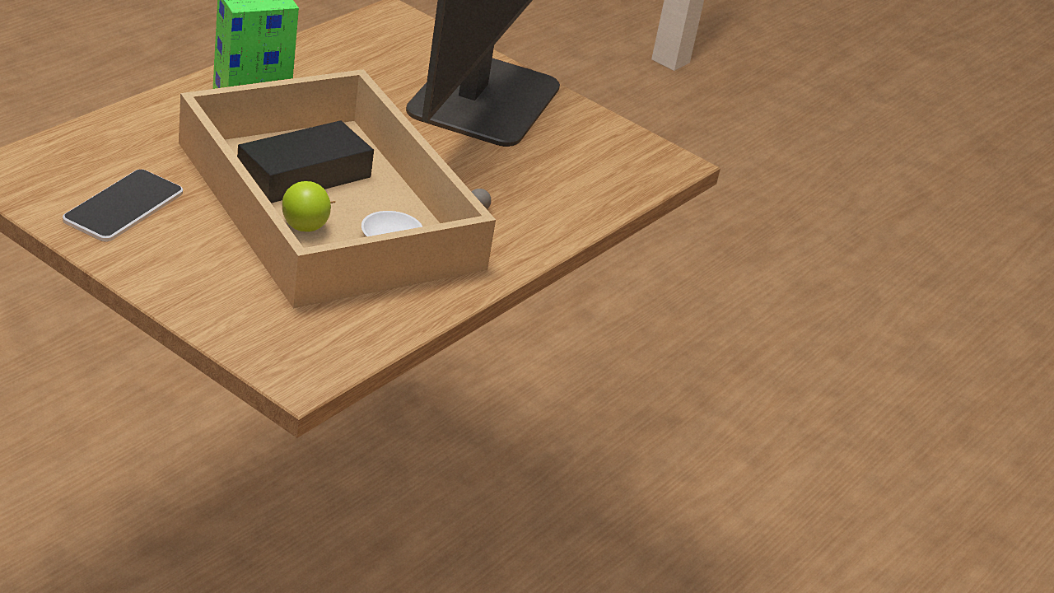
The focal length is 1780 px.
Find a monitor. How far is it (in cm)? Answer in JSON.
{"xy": [488, 81], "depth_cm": 257.4}
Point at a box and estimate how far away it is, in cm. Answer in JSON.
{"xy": [254, 41], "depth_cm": 236.5}
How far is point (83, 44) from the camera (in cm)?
409.9
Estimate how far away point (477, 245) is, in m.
2.170
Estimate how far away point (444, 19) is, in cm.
221.5
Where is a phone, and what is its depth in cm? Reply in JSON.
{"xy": [123, 205], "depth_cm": 218.5}
